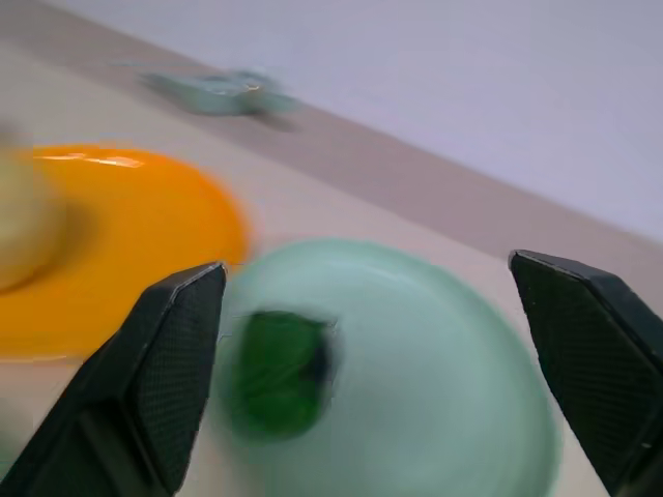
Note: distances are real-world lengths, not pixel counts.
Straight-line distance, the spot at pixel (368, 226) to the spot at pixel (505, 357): 0.159 m.
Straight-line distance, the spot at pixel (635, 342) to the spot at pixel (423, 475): 0.160 m.
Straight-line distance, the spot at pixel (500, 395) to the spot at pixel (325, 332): 0.116 m.
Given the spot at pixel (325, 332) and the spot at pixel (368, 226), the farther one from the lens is the spot at pixel (368, 226).
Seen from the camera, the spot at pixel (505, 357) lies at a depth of 0.256 m.
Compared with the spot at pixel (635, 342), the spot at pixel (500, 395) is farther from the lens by 0.175 m.
